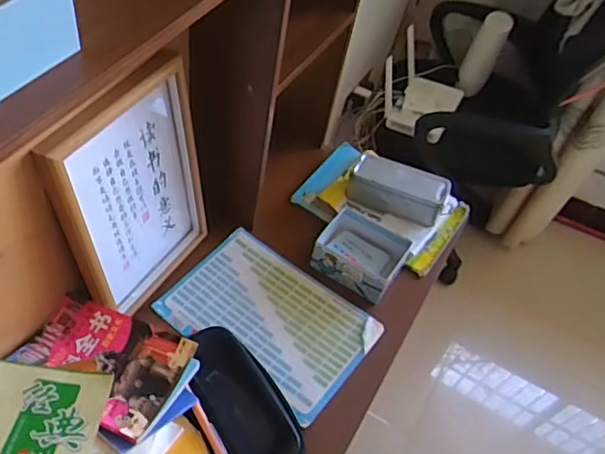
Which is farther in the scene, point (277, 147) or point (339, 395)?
point (277, 147)

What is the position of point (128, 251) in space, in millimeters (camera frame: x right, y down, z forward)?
(-244, 35, 734)

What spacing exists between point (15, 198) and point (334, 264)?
47.5 centimetres

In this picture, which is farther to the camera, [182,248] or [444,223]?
[444,223]

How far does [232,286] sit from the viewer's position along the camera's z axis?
837 millimetres

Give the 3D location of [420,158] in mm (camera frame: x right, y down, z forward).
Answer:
(289, -169, 1476)

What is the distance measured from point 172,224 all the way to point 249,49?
0.924ft

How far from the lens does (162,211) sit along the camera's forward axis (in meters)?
0.783

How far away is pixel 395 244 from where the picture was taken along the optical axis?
2.891 ft

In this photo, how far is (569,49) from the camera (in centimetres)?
147.2

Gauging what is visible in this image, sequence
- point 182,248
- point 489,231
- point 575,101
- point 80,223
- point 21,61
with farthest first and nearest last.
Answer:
point 489,231
point 575,101
point 182,248
point 80,223
point 21,61

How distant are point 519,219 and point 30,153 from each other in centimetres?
159.8

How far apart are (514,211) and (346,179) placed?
96.0 centimetres

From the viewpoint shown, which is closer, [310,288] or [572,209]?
[310,288]

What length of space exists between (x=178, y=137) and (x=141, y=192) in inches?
3.70

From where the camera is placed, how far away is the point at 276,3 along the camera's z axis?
64.3cm

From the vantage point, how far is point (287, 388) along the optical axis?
74.3 cm

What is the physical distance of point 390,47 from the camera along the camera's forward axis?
1850mm

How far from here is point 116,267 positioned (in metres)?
0.719

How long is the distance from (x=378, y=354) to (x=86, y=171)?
1.572 ft

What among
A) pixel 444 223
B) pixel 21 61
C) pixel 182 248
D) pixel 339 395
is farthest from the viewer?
pixel 444 223

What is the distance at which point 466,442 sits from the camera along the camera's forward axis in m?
1.745

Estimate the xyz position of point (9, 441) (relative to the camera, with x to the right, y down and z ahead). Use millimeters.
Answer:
(-279, 204, 472)
